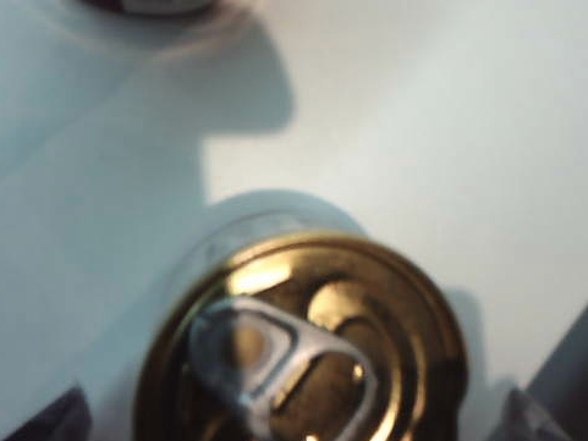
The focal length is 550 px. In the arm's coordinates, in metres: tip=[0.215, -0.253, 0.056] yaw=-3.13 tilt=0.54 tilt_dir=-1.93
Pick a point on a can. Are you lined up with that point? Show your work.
Can: pixel (307, 357)
Spot straight below the gripper: (294, 409)
Gap right in the picture ≈ 0.000 m
Gap up in the picture ≈ 0.012 m
Picture right, in the arm's axes = (cos(yaw), sin(yaw)) = (cos(-3.13), sin(-3.13)) = (-1.000, -0.012)
Picture up, in the arm's axes = (-sin(yaw), cos(yaw)) = (0.012, -1.000)
Move = gap right * picture right + gap up * picture up = 0.000 * (-1.000, -0.012) + 0.012 * (0.012, -1.000) = (0.000, -0.012) m
Target = tip + move = (0.215, -0.253) + (0.000, -0.012) = (0.215, -0.265) m
Length of the move = sqrt(0.000^2 + (-0.012)^2) = 0.012 m
Lined up (within 0.02 m)? 0.012 < 0.02, so yes
